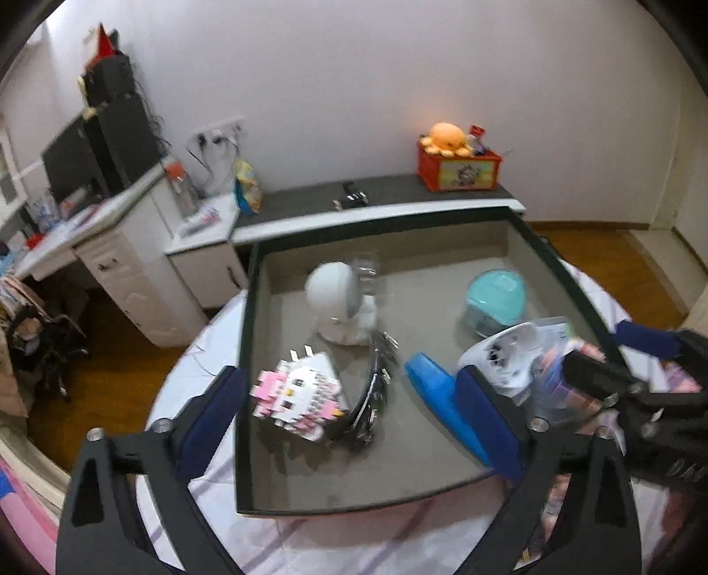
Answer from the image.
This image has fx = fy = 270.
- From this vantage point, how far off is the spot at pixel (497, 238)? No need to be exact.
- From where the picture was taken, the spot at pixel (497, 238) is about 277 millimetres away.
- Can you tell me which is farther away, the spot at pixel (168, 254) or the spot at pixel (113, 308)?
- Between the spot at pixel (168, 254) and the spot at pixel (113, 308), the one lying at greater depth is the spot at pixel (113, 308).
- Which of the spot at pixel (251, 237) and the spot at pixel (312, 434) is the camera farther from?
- Of the pair the spot at pixel (251, 237) and the spot at pixel (312, 434), the one farther out is the spot at pixel (251, 237).
